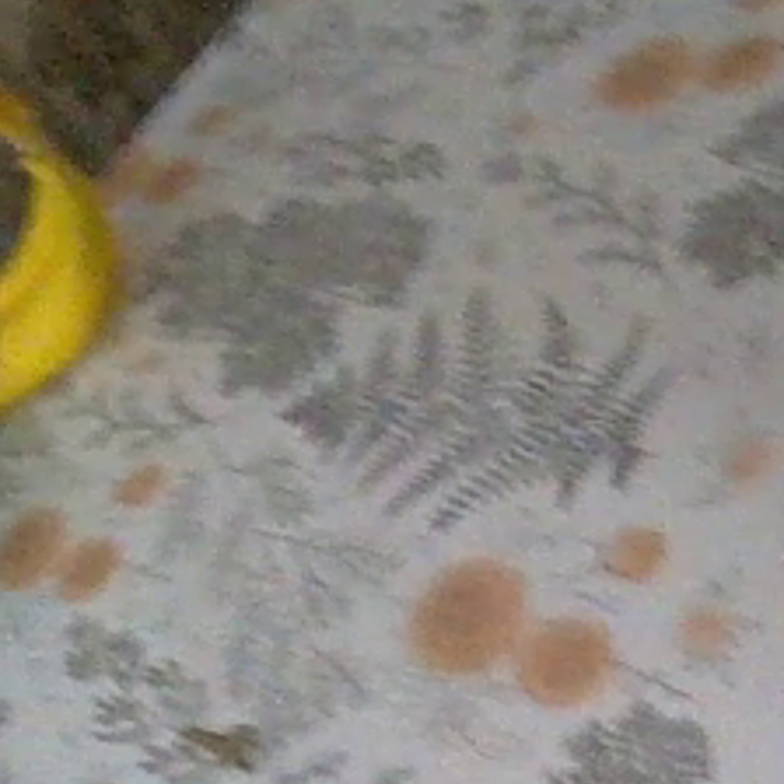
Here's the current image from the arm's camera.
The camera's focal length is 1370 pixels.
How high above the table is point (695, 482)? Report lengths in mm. Around 0 mm.
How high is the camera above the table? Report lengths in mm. Around 320 mm.
